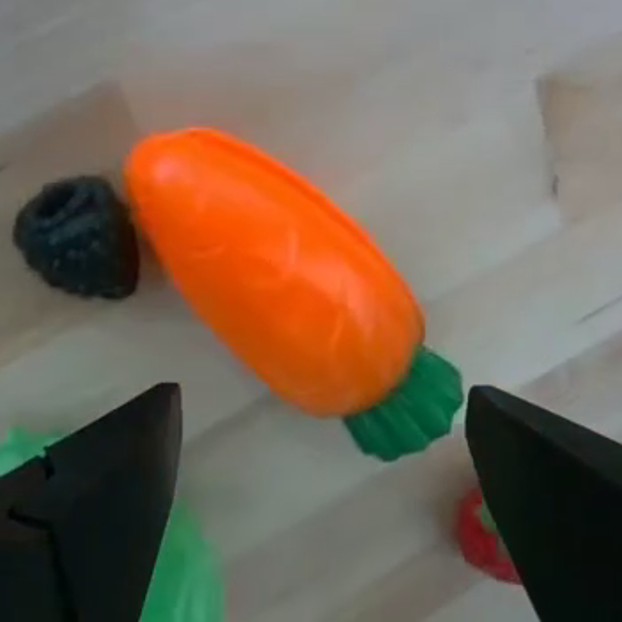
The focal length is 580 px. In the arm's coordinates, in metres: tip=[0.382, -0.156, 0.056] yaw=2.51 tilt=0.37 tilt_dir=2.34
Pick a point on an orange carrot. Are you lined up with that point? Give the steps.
Orange carrot: at (273, 266)
Going straight down, the gripper lands at: (307, 385)
Error right in the image ≈ -0.006 m
Error up in the image ≈ 0.024 m
Image right, in the arm's axes = (cos(yaw), sin(yaw)) = (cos(2.51), sin(2.51)) = (-0.807, 0.590)
Image up, in the arm's axes = (-sin(yaw), cos(yaw)) = (-0.590, -0.807)
Move = error right × image right + error up × image up = -0.006 × (-0.807, 0.590) + 0.024 × (-0.590, -0.807) = (-0.009, -0.023) m
Target = tip + move = (0.382, -0.156) + (-0.009, -0.023) = (0.373, -0.179) m
Distance to move = √((-0.009)² + (-0.023)²) = 0.025 m
Lined up (within 0.02 m)? 0.025 ≥ 0.02, so no
